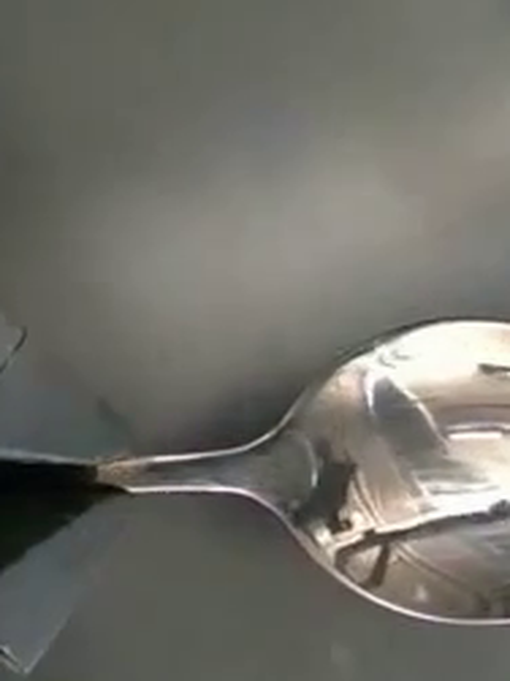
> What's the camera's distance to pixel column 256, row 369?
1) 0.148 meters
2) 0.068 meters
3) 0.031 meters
1
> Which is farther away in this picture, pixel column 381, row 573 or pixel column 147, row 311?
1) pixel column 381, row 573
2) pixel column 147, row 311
2
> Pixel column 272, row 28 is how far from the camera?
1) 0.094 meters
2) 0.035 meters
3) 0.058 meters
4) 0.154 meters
4
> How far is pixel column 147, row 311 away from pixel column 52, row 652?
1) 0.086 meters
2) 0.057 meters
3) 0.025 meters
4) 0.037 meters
2
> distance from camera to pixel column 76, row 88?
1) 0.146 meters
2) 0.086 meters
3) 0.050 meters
1
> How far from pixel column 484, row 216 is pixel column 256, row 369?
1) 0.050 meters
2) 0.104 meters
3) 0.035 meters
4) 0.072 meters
1
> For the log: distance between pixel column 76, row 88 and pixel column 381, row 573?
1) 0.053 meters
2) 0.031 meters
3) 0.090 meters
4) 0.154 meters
3
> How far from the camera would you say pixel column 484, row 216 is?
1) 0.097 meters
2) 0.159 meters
2
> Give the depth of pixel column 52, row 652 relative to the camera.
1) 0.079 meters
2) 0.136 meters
2
